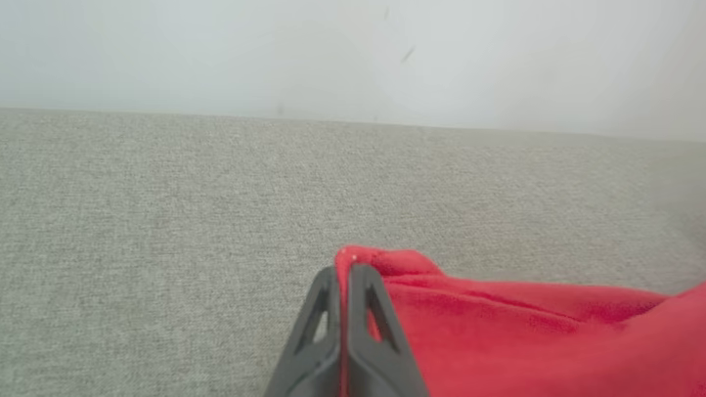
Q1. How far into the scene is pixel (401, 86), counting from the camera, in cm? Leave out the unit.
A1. 51.9

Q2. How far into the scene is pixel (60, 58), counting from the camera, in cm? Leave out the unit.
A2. 40.7

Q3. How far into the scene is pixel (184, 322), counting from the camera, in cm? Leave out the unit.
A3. 16.1

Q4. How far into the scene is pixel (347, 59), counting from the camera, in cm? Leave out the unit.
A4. 48.5

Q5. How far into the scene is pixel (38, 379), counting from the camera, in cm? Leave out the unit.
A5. 13.3

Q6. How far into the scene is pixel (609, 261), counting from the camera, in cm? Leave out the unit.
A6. 25.6

